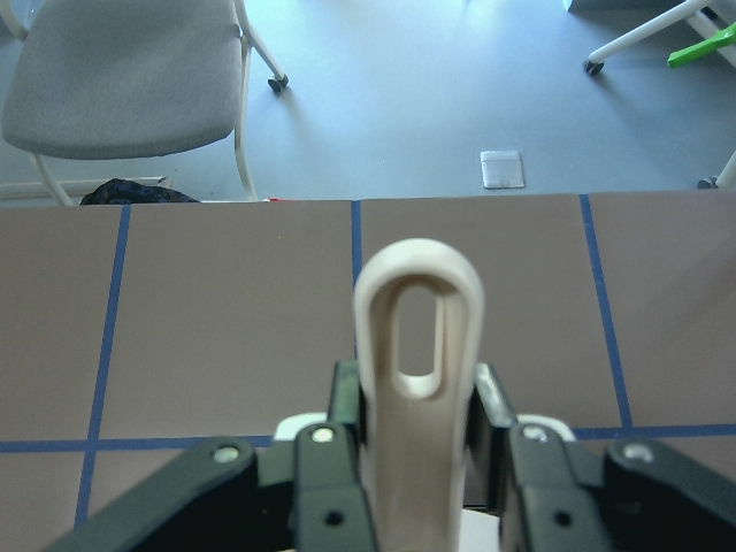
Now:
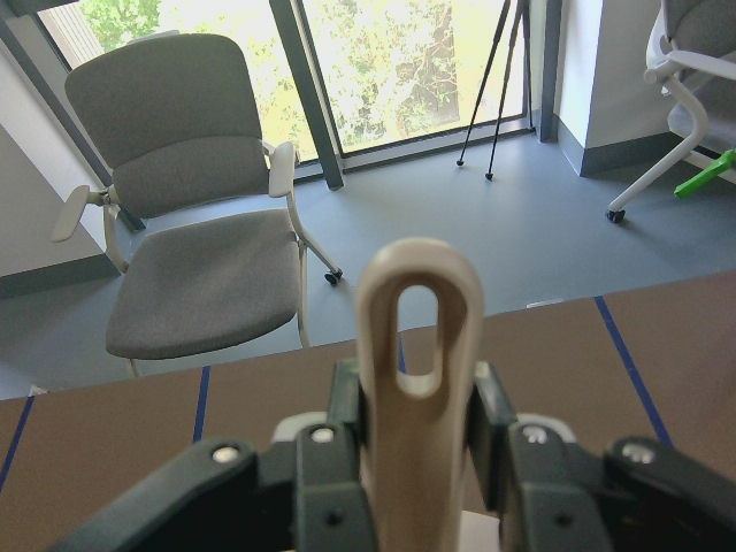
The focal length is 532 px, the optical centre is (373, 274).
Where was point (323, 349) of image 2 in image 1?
[269, 205]
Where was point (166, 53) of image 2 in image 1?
out of view
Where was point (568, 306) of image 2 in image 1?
[550, 200]
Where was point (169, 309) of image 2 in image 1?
[80, 101]
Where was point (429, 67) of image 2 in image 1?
out of view
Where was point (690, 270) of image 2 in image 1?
[650, 143]
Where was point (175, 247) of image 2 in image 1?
[87, 18]
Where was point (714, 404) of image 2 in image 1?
[672, 333]
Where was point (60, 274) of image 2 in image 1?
out of view
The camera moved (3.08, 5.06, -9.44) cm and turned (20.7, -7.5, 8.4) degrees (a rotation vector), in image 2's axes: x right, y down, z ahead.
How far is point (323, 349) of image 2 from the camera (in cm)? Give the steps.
Match in image 1: (269, 205)
Lens distortion: small
Without the rotation = (269, 205) rotated by (-20.7, 7.5, -8.4) degrees = (344, 410)
Disparity in y = 410 - 349 = 61 px
Pixels from centre = 410 - 274 = 136 px
Depth = (focal length * move down - pixels from centre * move ahead) / disparity = (532 * 5.06 - 136 * (-9.44)) / 61 = (2691.92 - (-1283.84)) / 61 = 3975.76 / 61 = 65.2 cm
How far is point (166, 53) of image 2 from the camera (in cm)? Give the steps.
Match in image 1: out of view, so can't triangulate
Depth by eye: about 107.5 cm
